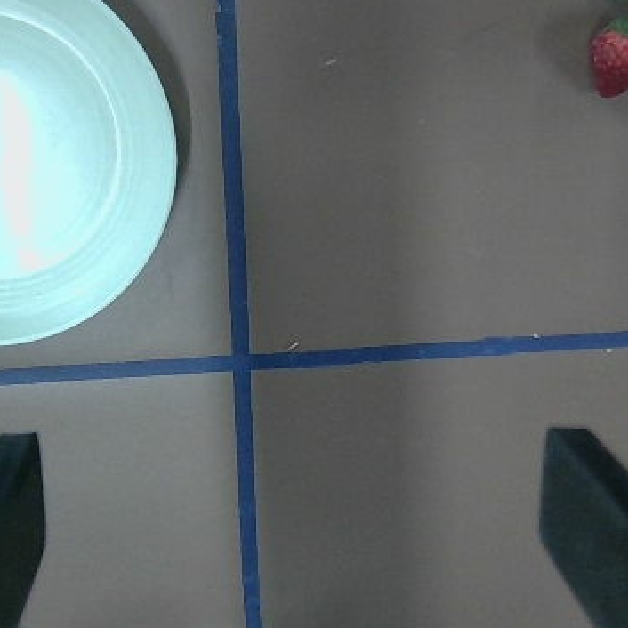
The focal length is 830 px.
**Question:** if the hand moves 20 inches straight ahead, does it still fall short of the strawberry at pixel 627,47
Answer in JSON.
**Answer:** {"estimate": false}

**Question:** On which side, left or right, of the fingers is the strawberry at pixel 627,47? Answer in JSON.
**Answer:** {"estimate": "right"}

**Question:** In image space from the wrist cam, does the gripper go up or down toward the strawberry at pixel 627,47? Answer in JSON.
**Answer:** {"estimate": "up"}

